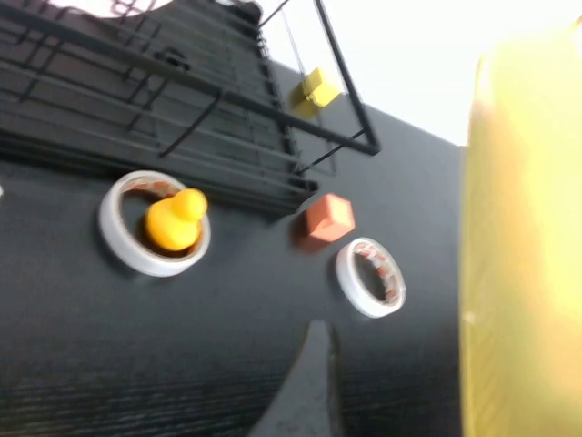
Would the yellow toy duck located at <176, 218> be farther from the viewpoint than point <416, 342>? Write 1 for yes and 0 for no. 0
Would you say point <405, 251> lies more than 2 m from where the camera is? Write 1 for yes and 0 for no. 0
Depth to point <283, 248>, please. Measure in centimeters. 58.8 cm
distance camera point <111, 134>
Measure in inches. 19.3 in
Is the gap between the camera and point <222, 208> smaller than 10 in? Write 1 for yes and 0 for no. 0
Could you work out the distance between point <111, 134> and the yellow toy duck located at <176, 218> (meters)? 0.100 m
